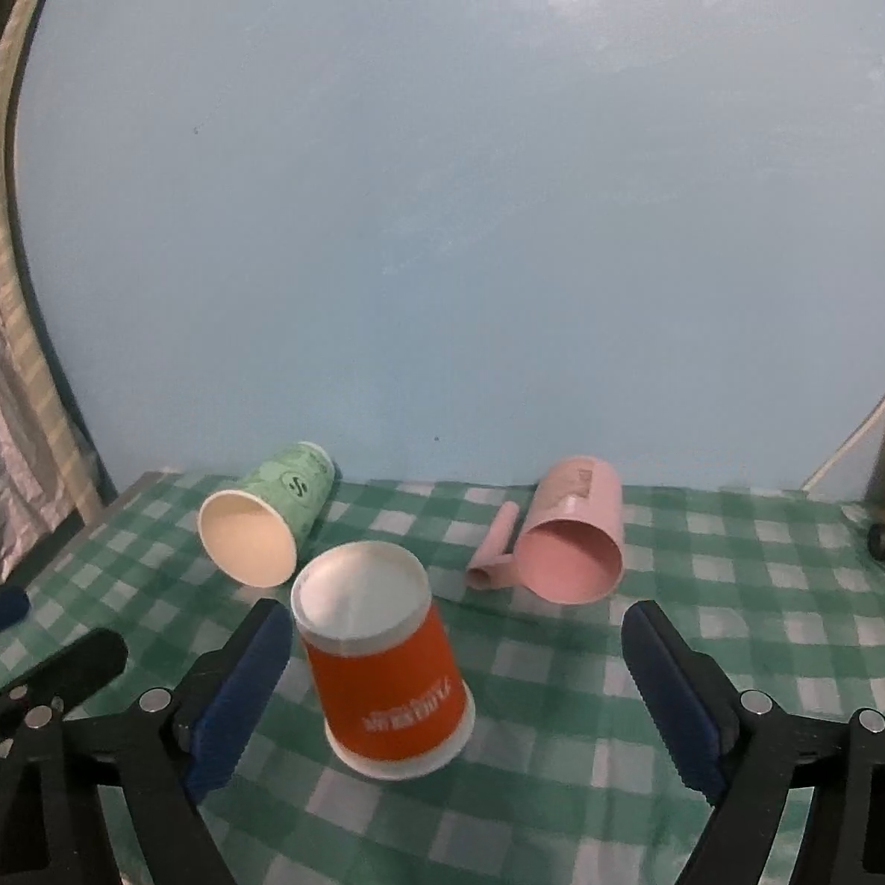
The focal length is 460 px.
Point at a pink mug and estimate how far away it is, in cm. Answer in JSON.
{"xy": [565, 557], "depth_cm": 33.1}
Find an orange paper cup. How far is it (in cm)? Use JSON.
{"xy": [400, 712], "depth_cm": 18.6}
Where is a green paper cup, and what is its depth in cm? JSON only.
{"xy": [254, 523], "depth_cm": 36.9}
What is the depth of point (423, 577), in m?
0.188
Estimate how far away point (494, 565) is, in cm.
31.2
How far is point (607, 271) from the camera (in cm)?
32.2
